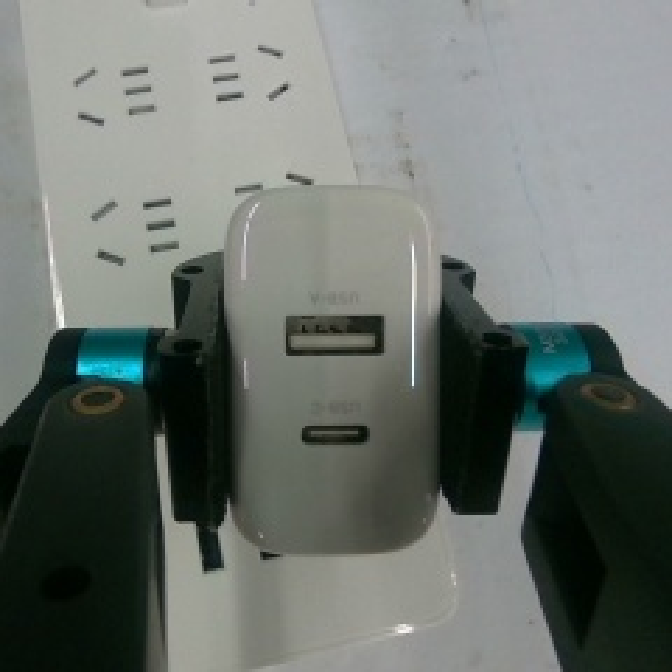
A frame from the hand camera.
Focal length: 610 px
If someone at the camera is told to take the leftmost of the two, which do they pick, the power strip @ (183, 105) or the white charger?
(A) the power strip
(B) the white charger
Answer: (A)
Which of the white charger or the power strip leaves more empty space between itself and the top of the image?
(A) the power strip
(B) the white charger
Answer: (B)
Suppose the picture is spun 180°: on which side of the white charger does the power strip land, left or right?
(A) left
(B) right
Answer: (B)
